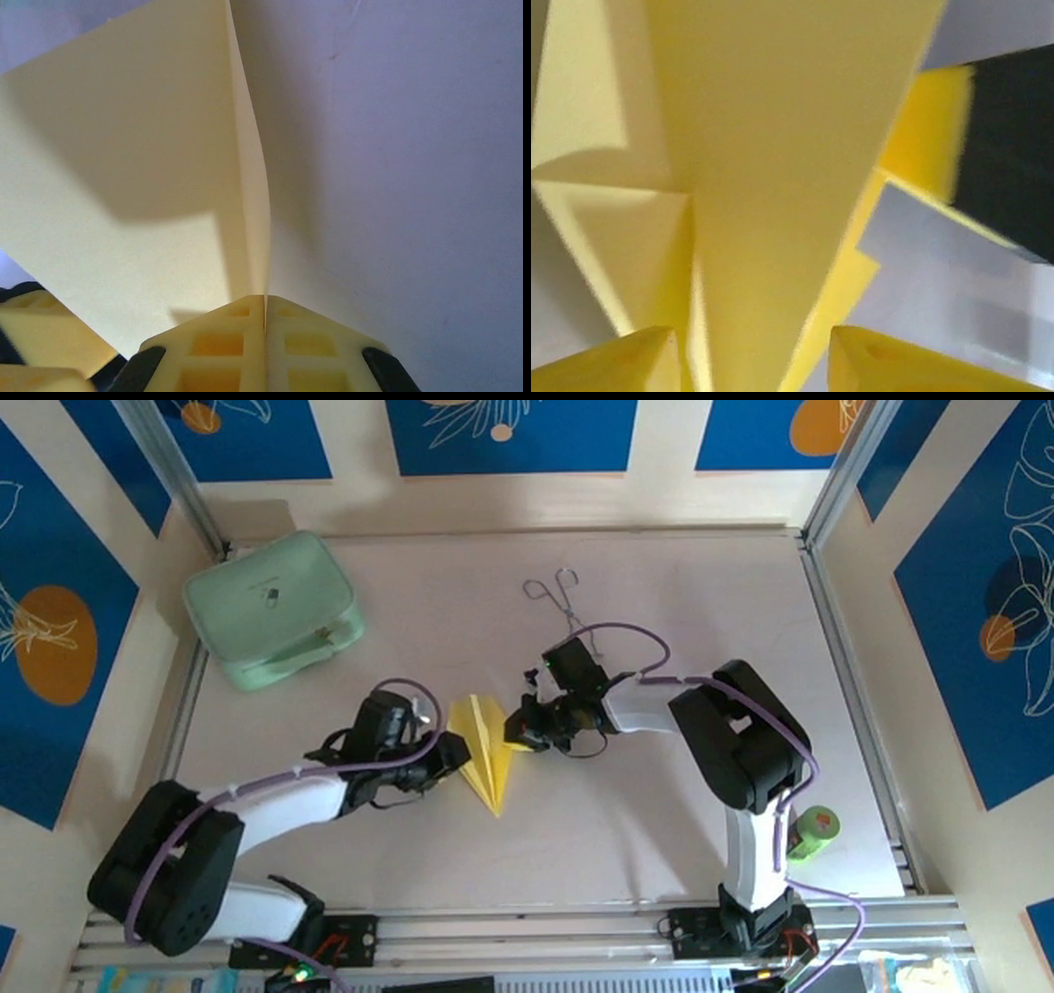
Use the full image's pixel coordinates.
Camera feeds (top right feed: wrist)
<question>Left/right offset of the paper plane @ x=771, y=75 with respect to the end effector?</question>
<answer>0.3 cm to the right, more or less.</answer>
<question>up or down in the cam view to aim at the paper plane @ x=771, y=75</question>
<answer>Move up in the image.</answer>
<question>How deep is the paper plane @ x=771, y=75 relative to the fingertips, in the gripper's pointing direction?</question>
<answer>2.9 cm more.</answer>
